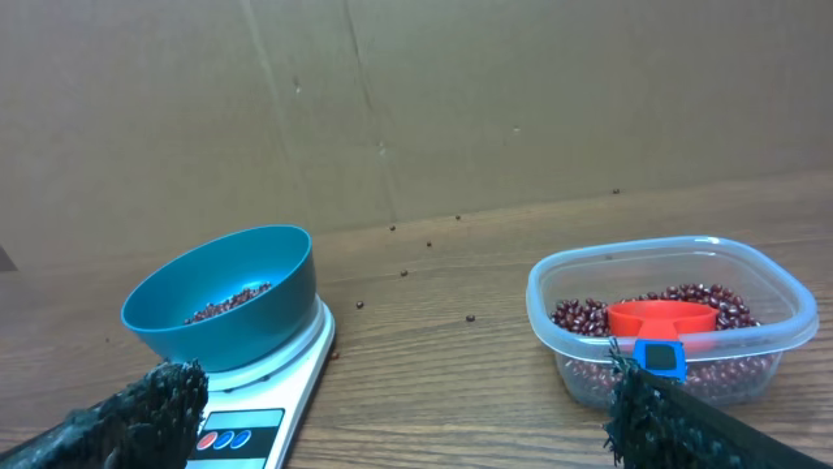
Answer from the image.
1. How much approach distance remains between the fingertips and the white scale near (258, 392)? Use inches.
It's 7.2 in.
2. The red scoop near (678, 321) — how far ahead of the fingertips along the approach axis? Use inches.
Roughly 5.5 in ahead of the tips.
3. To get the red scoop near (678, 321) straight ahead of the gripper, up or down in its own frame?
In gripper coordinates, the vertical direction toward the red scoop near (678, 321) is down.
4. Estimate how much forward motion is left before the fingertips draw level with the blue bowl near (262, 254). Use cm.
I'd say 33.0 cm.
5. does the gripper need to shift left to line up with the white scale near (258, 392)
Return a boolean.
true
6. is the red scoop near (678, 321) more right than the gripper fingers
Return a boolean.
true
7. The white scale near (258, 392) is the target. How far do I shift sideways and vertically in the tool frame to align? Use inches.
Shift 5.0 in left and 7.4 in down.
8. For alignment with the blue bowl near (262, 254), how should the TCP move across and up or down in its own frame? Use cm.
The gripper should go 16.5 cm left and 13.9 cm down.
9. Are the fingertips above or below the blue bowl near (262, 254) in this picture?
In the picture, the fingertips are below the blue bowl near (262, 254).
